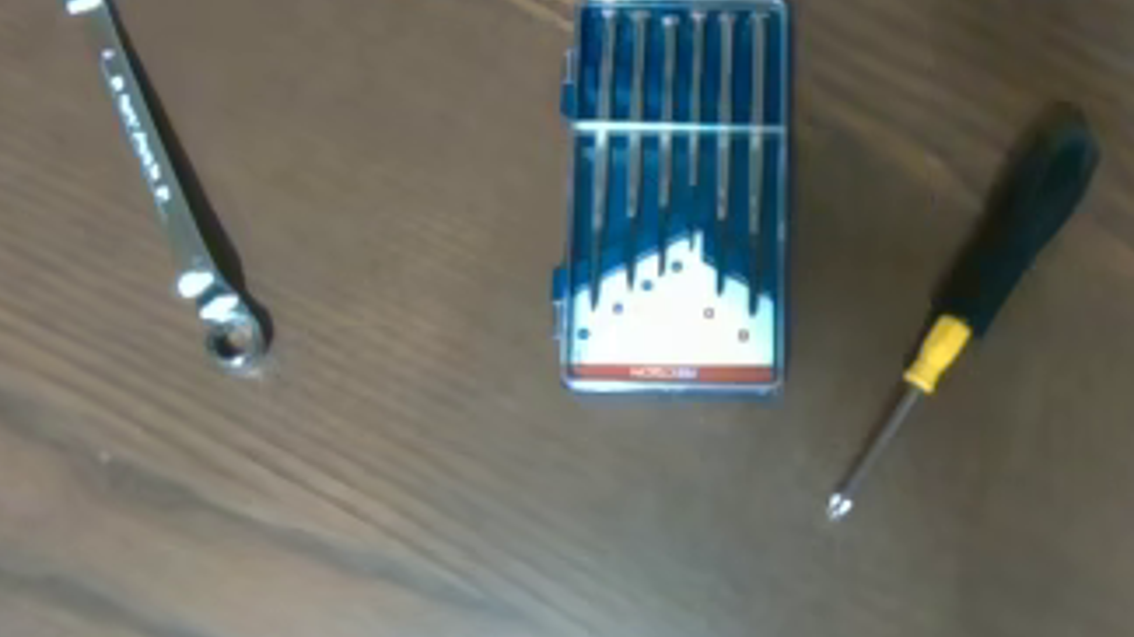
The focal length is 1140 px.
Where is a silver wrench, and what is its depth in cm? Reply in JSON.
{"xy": [236, 341], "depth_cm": 37.1}
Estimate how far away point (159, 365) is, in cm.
37.1
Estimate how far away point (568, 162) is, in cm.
38.1
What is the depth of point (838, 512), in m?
0.363
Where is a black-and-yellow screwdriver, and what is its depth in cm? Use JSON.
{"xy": [1055, 166], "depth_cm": 37.8}
